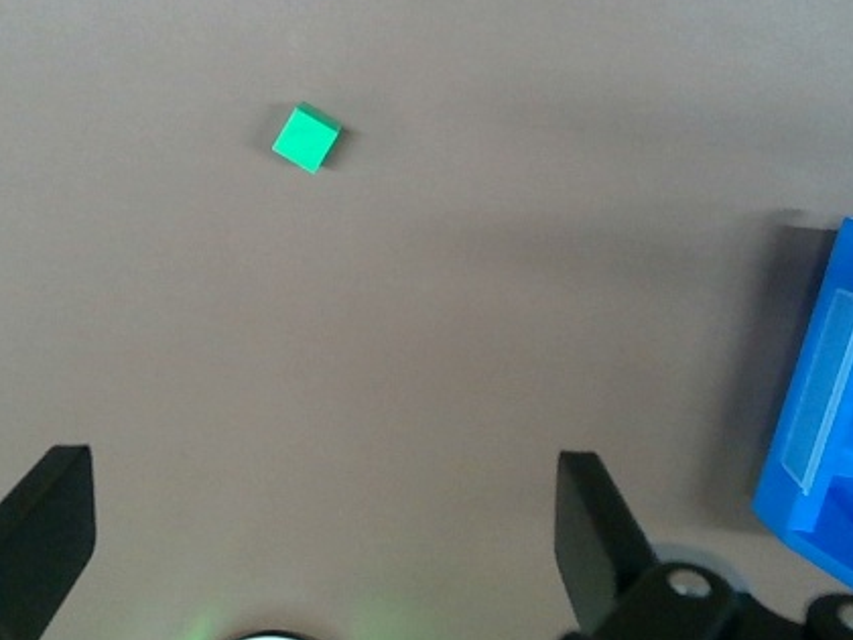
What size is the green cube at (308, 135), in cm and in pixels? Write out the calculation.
Actual size ≈ 3.9 cm
Edge pixels: (294, 161), (321, 113)
Apparent size = √((321 - 294)² + (161 - 113)²) = 55 px
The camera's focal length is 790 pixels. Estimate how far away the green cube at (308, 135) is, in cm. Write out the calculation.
Depth = focal length · actual size / apparent size = 790 · 3.9 / 55 = 56.0 cm
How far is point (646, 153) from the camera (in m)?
0.576
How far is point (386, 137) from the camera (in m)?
0.581
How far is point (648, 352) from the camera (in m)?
0.616
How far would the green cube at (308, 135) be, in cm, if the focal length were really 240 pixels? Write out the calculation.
Depth = focal length · actual size / apparent size = 240 · 3.9 / 55 = 17.0 cm
